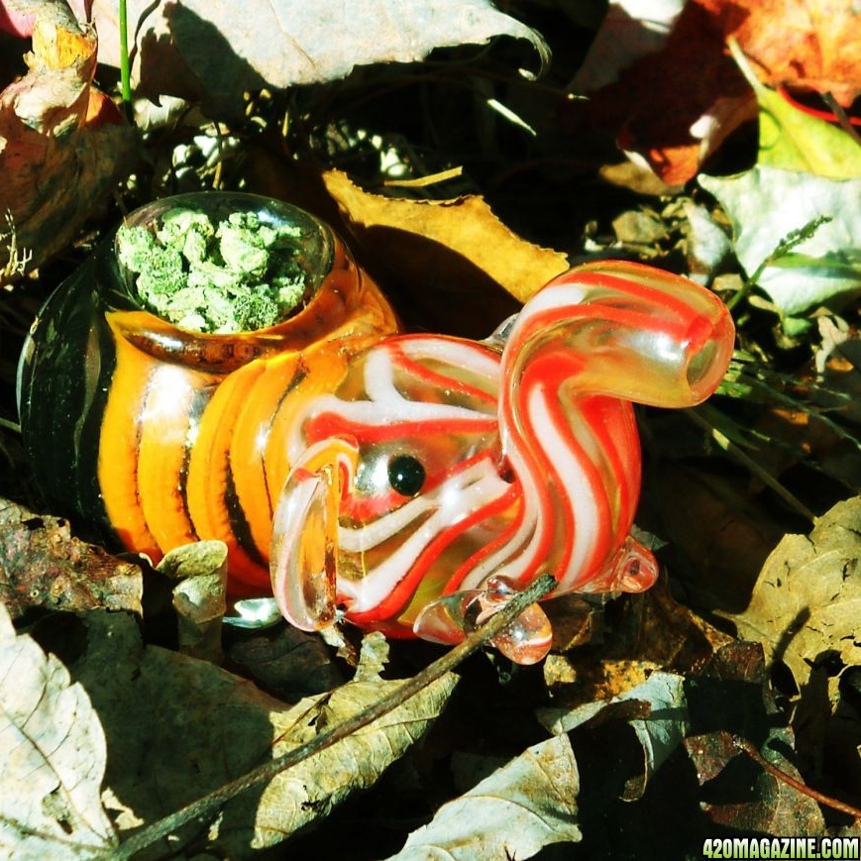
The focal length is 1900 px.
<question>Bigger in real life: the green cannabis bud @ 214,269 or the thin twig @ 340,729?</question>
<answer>the thin twig</answer>
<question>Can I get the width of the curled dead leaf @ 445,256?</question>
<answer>2.2 cm</answer>
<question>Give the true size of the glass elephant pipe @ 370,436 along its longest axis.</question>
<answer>9.4 cm</answer>
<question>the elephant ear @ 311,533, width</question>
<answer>0.8 cm</answer>
